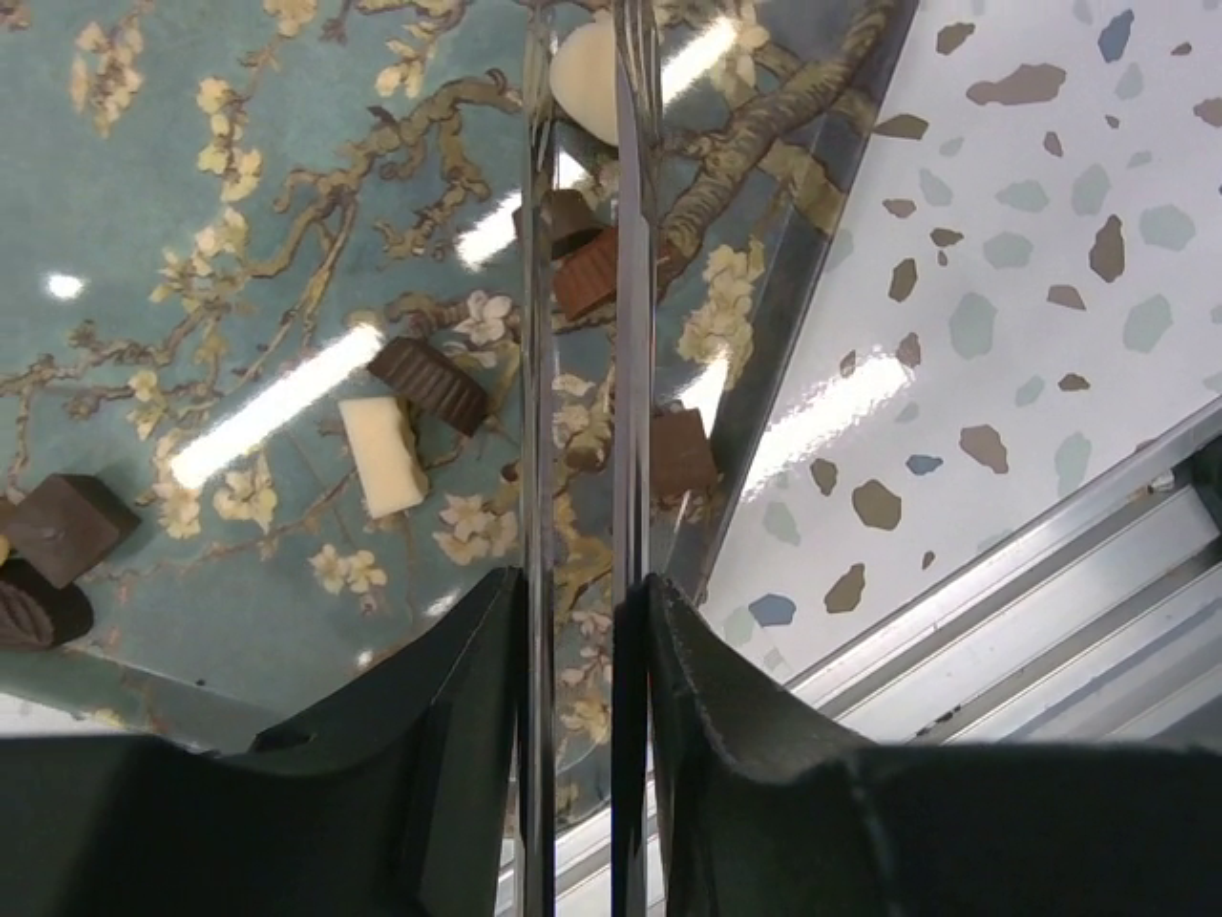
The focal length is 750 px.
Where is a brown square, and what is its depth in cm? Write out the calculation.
Location: (680, 451)
Opposite edges: (684, 409), (684, 491)
Apparent size = 491 − 409 = 82 px
True size ≈ 2.5 cm
Depth = focal length × true size ÷ apparent size = 750 × 2.5 ÷ 82 = 22.9 cm
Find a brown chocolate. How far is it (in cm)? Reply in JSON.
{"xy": [585, 274], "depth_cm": 20.9}
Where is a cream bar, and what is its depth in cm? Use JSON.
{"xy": [382, 455], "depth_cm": 21.7}
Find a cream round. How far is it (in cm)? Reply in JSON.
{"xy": [583, 77], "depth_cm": 21.1}
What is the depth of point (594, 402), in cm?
23.7
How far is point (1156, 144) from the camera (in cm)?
23.5
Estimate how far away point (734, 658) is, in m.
0.099
